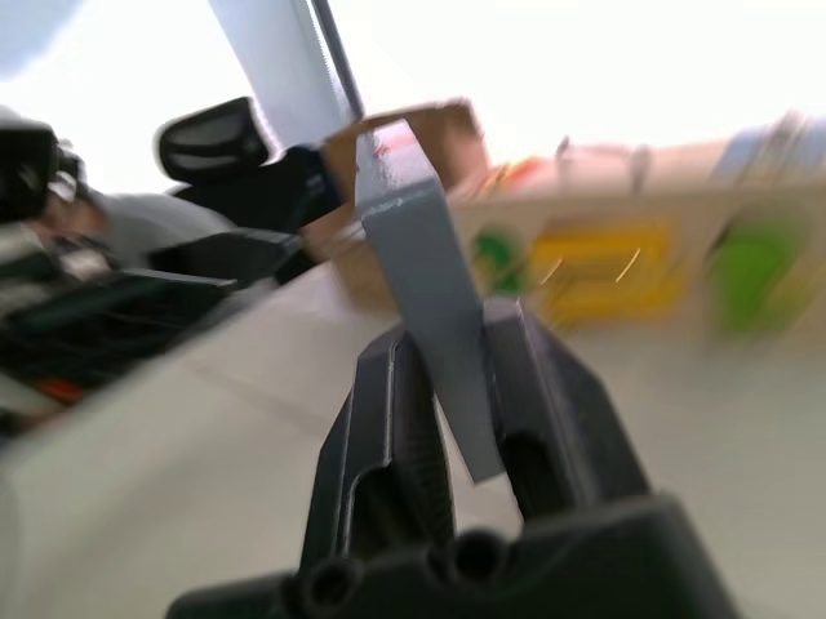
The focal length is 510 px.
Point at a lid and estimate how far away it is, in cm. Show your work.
Position in the image: (418, 277)
Edges: (402, 315), (474, 286)
Apparent size = √((474 - 402)² + (315 - 286)²) = 78 px
Actual size ≈ 1.4 cm
Distance = focal length × actual size / apparent size = 510 × 1.4 / 78 = 9.2 cm
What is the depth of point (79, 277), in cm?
17.6
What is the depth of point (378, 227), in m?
0.086
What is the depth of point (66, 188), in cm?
21.4
